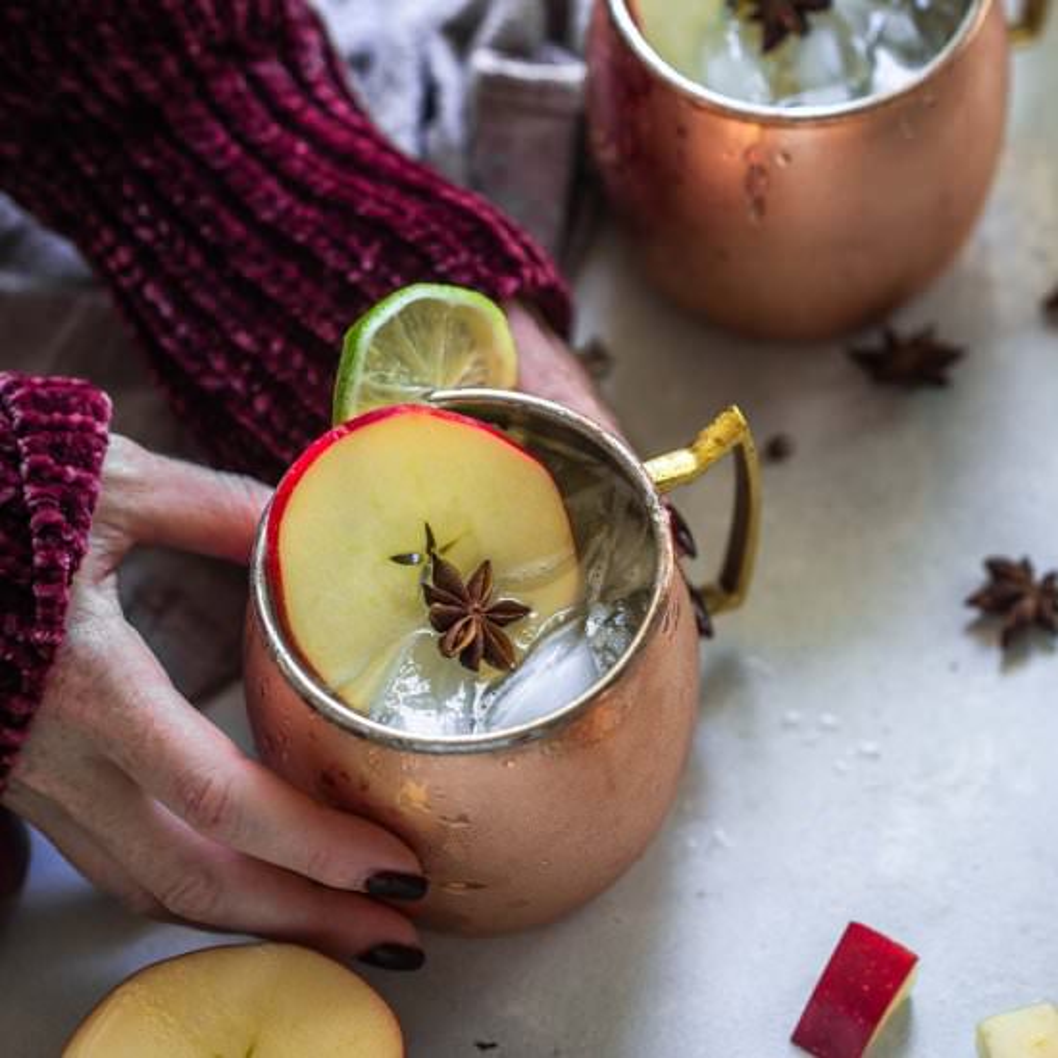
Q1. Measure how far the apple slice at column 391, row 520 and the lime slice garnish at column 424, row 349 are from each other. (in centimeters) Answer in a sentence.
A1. I get 5.2 centimetres.

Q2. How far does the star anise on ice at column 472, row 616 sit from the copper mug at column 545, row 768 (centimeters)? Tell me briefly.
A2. Roughly 3.6 centimetres.

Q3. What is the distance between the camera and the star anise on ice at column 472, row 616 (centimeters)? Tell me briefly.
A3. Approximately 61.5 centimetres.

